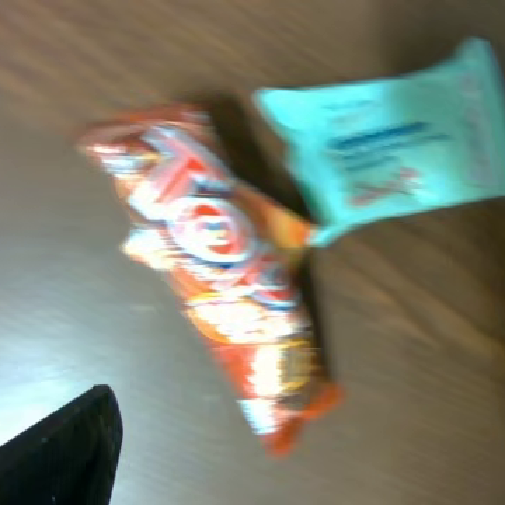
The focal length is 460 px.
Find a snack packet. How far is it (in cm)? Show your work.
Position in the image: (215, 236)
Opposite edges: (180, 297), (294, 214)
Span in the image = sqrt((294 - 180)^2 + (297 - 214)^2) = 141 px
True span: about 6.3 cm
Depth = focal length * true span / span in the image = 460 * 6.3 / 141 = 20.6 cm
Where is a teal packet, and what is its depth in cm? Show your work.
Position in the image: (401, 140)
Opposite edges: (376, 80), (410, 213)
Span in the image = sqrt((410 - 376)^2 + (213 - 80)^2) = 137 px
True span: about 6.8 cm
Depth = focal length * true span / span in the image = 460 * 6.8 / 137 = 22.8 cm
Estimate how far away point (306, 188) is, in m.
0.22
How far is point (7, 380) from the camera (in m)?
0.22
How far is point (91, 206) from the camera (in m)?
0.23
